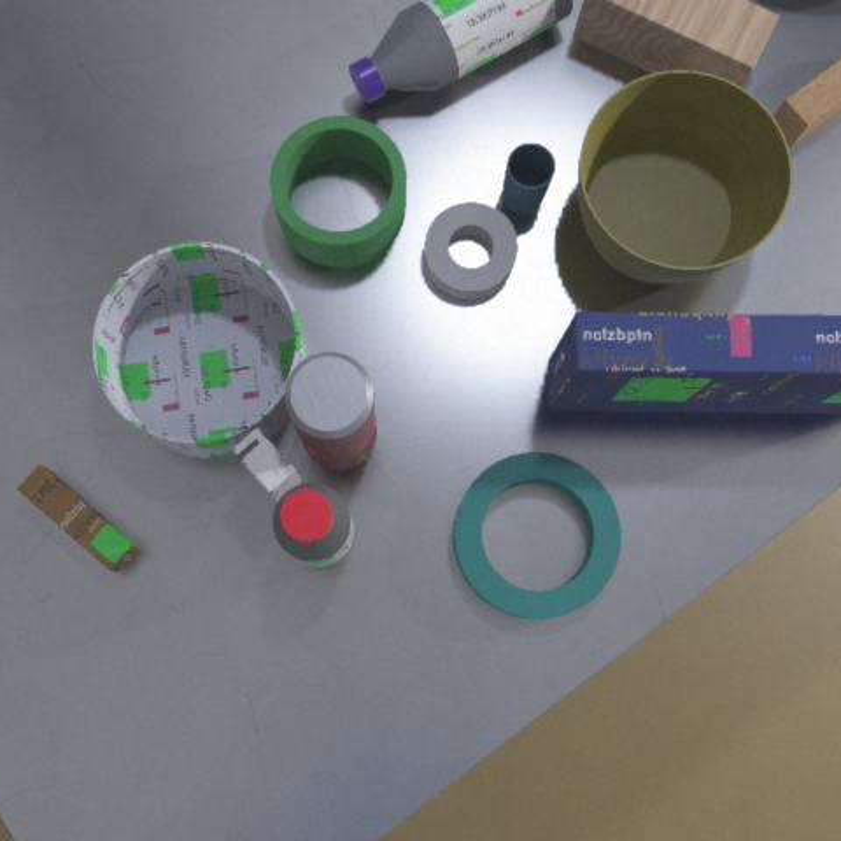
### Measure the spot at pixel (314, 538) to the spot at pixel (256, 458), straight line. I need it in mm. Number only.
82

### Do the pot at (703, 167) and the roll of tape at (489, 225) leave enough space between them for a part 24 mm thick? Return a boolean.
true

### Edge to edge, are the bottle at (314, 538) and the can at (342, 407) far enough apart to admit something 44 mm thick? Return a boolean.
false

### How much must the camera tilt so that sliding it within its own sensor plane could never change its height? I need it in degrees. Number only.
11

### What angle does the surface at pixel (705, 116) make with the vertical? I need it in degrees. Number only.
13

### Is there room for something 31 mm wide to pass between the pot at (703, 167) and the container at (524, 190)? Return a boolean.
false

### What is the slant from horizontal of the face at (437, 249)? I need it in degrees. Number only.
0

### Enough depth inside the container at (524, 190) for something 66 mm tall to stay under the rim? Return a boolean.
false

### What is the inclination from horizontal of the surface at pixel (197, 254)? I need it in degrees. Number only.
88

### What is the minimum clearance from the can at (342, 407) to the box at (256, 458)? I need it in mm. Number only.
16

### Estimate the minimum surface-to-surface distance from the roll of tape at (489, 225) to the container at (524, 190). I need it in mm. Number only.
12

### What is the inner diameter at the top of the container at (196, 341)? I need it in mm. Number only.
130

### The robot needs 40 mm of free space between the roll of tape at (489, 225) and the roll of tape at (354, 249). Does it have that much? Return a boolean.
false

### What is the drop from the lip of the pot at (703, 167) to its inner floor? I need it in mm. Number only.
78

